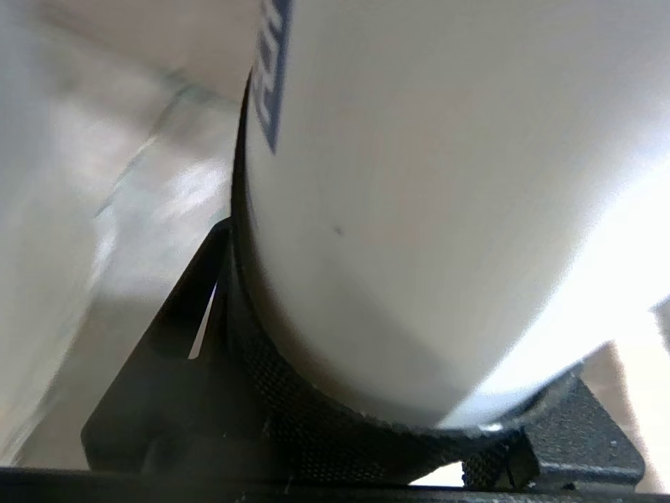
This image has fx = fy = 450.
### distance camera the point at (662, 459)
0.225 meters.

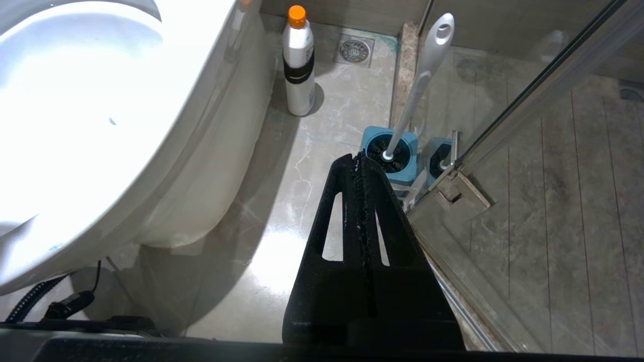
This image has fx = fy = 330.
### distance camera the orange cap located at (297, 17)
0.576 meters.

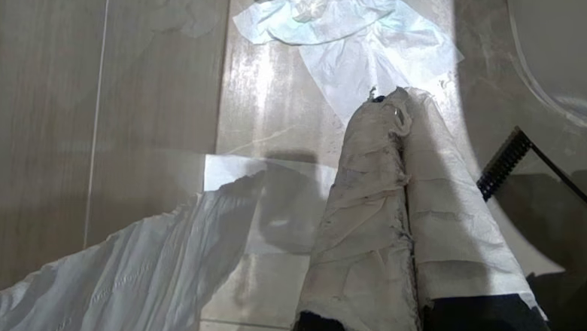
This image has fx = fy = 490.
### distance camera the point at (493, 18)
0.555 meters.

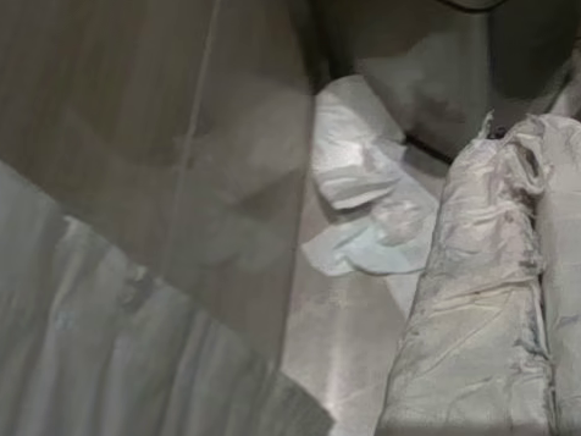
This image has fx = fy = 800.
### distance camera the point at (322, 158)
0.757 meters.

